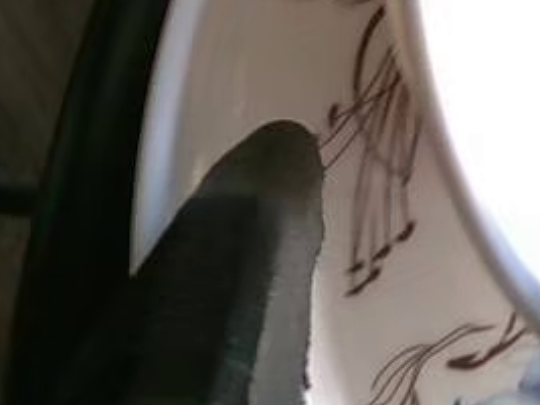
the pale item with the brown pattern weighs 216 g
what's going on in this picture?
it's a blurry close-up of a dark, rounded gripper-like tip in front of a pale, curved surface with dark brown painted strokes.
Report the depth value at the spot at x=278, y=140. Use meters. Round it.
0.10
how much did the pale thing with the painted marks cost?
can't tell from a photo
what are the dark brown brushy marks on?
they're on the pale, smooth surface next to the dark rounded finger-like thing.
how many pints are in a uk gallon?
8 pints
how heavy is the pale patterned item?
216 g
